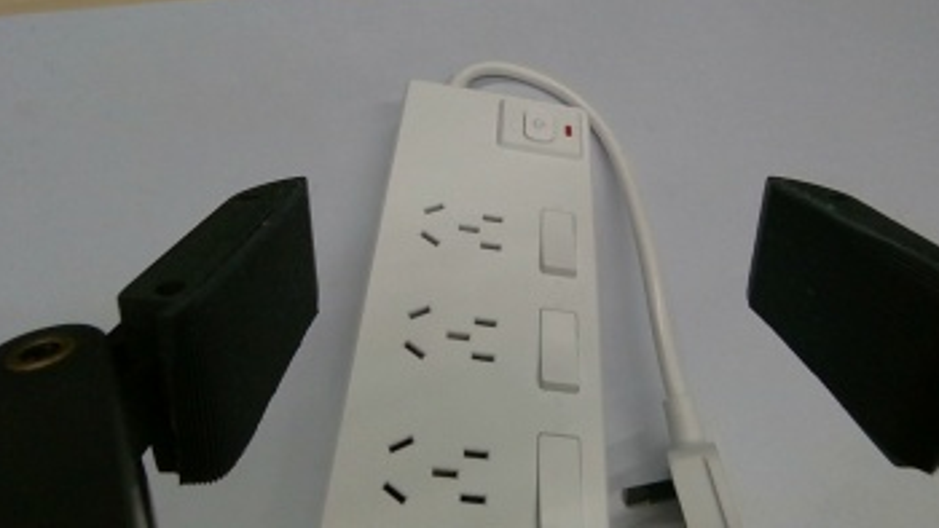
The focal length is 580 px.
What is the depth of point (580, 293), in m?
0.223
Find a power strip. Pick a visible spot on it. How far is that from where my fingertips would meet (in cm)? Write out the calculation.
Where the fingertips would meet: pixel (548, 217), depth ≈ 11.2 cm
Power strip: pixel (470, 435), depth ≈ 18.5 cm
Ahead = object depth − fingertip depth = 18.5 − 11.2 = 7.3 cm
Right of the fingertips ≈ -1.8 cm
Down from the fingertips ≈ 7.1 cm
Straight-line distance = √(ahead² + right² + down²) = √(7.3² + (-1.8)² + 7.1²) = 10.3 cm
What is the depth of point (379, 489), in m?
0.171
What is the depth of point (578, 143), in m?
0.265
